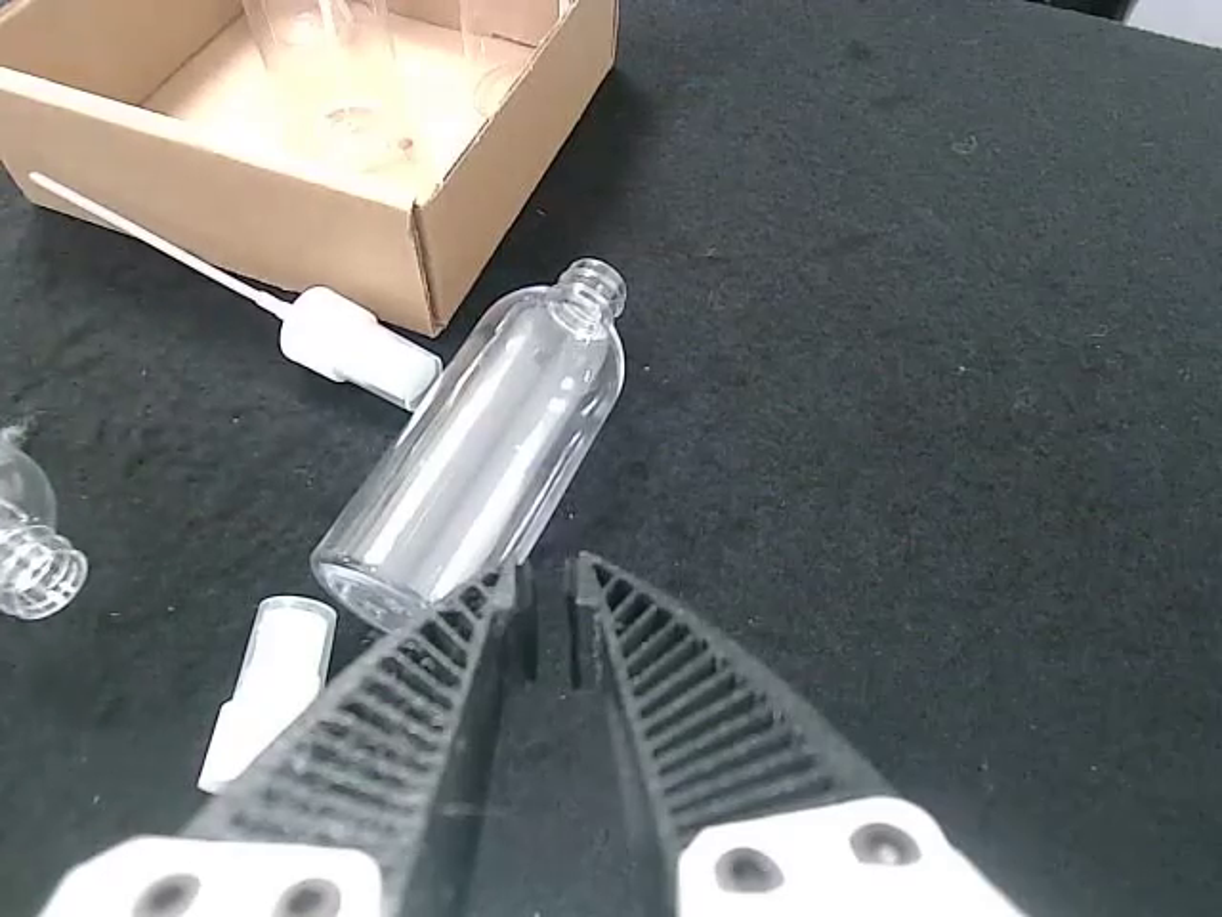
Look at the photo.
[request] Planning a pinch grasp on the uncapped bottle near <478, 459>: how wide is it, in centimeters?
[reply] 4
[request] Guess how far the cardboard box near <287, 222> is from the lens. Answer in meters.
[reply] 0.24
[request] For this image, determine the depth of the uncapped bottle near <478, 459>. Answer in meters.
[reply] 0.19
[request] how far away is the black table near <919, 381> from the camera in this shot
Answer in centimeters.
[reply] 25
